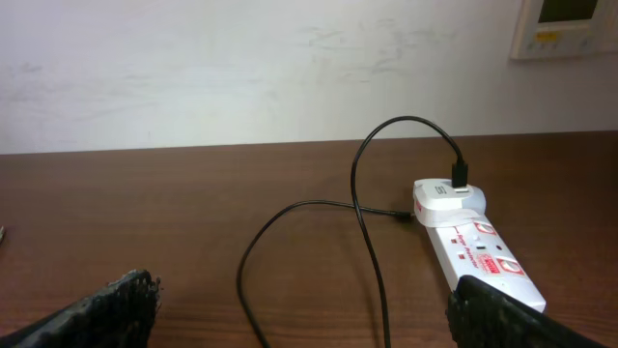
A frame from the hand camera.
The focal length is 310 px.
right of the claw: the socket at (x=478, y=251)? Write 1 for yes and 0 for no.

1

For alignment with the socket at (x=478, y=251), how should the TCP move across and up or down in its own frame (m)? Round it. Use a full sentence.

To center the socket at (x=478, y=251) on the tool axis, the gripper moves 0.17 m right and 0.12 m down.

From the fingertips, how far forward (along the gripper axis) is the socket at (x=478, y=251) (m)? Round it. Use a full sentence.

For the fingertips to be even with the socket at (x=478, y=251), the arm must advance 0.17 m.

